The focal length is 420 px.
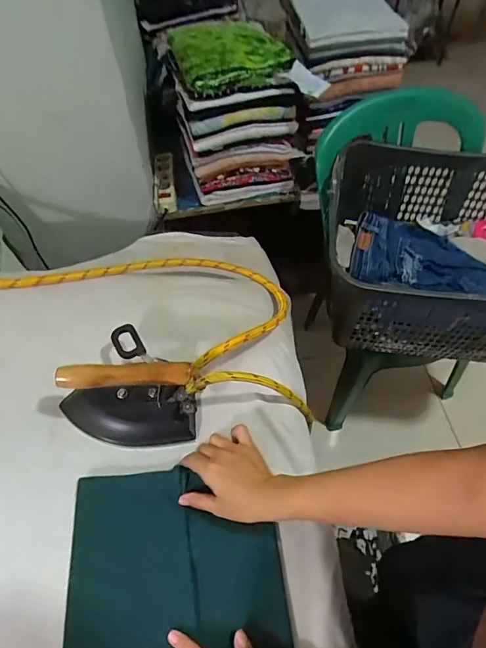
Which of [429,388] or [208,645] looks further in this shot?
[429,388]

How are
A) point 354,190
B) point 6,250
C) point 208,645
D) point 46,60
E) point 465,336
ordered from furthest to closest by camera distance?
point 354,190, point 6,250, point 465,336, point 46,60, point 208,645

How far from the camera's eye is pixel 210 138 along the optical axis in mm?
981

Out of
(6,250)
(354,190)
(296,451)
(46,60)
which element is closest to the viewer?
(296,451)

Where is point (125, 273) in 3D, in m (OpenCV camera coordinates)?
(-0.205, -0.088, 0.741)

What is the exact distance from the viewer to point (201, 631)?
0.486 metres

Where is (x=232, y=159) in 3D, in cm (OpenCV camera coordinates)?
(-2.7, -40.3, 103.6)

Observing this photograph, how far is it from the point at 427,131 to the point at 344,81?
24.9cm

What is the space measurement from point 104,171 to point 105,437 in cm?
67.0

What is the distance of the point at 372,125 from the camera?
1015 millimetres

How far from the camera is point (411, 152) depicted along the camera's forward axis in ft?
3.230

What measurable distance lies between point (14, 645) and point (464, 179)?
120.6cm

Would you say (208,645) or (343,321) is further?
(343,321)

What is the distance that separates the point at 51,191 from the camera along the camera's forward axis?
1041 mm

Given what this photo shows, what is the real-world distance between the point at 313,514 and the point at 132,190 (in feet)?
2.822

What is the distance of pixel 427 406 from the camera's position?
1.453 metres

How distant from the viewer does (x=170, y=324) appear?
70.2 cm

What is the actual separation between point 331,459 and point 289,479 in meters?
1.115

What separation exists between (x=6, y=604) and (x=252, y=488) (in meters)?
0.307

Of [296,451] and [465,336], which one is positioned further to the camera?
[465,336]

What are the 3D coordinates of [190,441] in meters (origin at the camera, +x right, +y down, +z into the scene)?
(-0.075, 0.170, 0.611)

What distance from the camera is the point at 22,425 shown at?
1.947ft

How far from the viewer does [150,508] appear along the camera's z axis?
1.823ft
